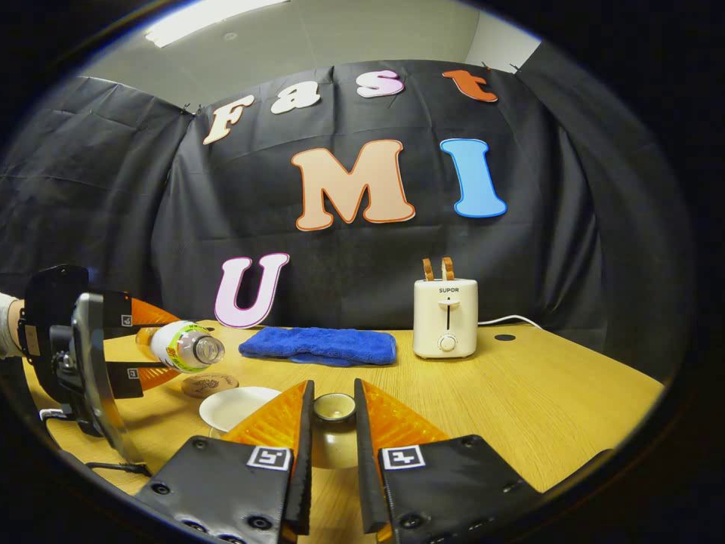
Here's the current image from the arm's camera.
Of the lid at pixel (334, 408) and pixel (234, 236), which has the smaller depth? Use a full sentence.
Looking at the lid at pixel (334, 408) and pixel (234, 236), what sits nearer the lens is the lid at pixel (334, 408).
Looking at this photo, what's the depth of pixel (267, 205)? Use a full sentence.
Pixel (267, 205) lies at roughly 833 mm from the camera.
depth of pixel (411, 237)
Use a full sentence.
In this image, the depth of pixel (411, 237) is roughly 731 mm.
